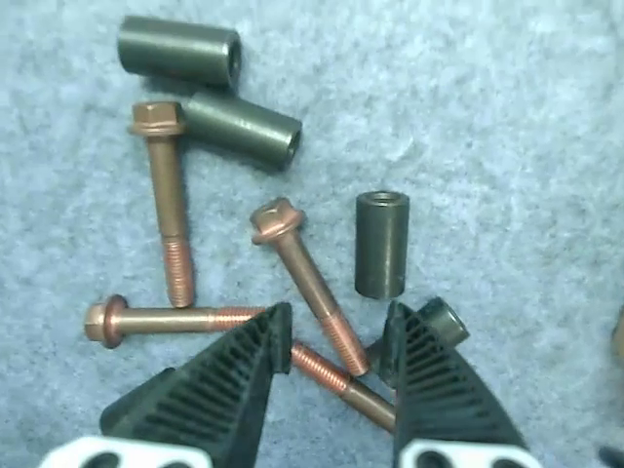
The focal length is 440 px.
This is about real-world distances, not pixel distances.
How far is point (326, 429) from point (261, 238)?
92 mm

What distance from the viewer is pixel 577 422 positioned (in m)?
0.17

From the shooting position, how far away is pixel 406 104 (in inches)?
5.71

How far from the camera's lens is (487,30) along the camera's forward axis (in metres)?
0.14

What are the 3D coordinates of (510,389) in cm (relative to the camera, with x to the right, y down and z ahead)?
(7.3, 6.0, 17.2)

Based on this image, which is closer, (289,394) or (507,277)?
(507,277)

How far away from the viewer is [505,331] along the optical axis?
16.5 cm

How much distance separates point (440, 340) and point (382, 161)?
0.221 ft

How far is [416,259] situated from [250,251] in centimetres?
6.2

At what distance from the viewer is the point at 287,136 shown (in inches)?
5.36

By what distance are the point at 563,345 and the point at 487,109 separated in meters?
0.09

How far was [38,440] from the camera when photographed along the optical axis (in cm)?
20.1

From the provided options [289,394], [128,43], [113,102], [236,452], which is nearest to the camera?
[236,452]

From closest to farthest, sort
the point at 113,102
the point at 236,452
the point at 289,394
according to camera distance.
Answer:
the point at 236,452, the point at 113,102, the point at 289,394

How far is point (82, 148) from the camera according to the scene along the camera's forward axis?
160 mm

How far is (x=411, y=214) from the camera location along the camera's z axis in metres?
0.15

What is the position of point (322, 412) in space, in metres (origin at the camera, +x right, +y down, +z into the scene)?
(-0.001, 0.074, 0.183)

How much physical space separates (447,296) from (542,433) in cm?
7.1

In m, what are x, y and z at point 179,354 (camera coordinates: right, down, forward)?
(-0.059, 0.049, 0.181)

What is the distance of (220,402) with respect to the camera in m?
0.09

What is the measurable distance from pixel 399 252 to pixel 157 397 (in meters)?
0.09

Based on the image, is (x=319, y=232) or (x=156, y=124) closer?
(x=156, y=124)
